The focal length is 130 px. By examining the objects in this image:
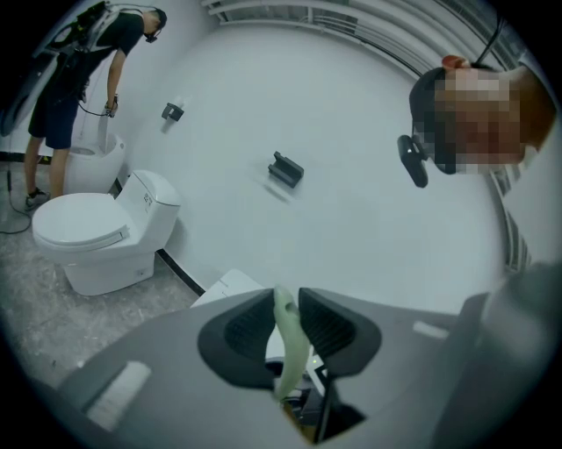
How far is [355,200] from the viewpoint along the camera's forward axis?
676mm

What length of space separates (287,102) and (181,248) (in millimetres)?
1267

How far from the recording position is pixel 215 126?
2.404ft

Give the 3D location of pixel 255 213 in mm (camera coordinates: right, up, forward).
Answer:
(-158, 63, 751)

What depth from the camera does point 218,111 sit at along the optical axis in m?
0.72

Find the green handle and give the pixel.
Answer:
(287,346)

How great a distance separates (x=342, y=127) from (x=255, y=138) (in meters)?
0.53

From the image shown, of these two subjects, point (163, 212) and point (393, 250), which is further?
point (393, 250)

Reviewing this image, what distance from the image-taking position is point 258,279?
2.571 ft

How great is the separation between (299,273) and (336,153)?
726 mm

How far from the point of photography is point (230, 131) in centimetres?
72.5

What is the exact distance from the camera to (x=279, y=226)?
0.74m

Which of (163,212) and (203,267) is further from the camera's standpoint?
(203,267)

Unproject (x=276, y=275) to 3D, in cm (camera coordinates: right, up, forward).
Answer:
(-4.4, -31.3, 76.7)

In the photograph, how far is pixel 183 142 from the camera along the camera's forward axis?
77.4 cm

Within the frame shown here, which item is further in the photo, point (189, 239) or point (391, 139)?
point (189, 239)

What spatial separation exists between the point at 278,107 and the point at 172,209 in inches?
34.36

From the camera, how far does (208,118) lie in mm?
734
